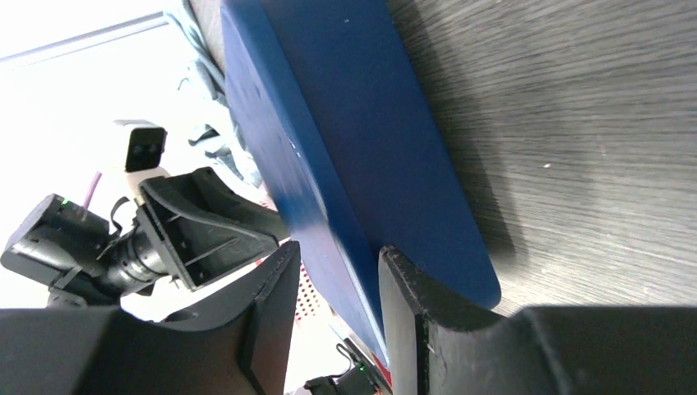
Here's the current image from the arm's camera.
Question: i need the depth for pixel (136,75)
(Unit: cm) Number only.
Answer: 70.6

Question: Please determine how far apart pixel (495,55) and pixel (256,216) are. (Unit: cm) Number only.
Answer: 24.5

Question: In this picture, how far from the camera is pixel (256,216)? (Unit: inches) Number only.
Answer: 12.8

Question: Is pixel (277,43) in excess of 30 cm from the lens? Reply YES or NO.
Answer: NO

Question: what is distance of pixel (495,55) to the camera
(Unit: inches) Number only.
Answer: 5.4

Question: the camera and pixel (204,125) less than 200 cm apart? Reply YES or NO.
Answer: YES

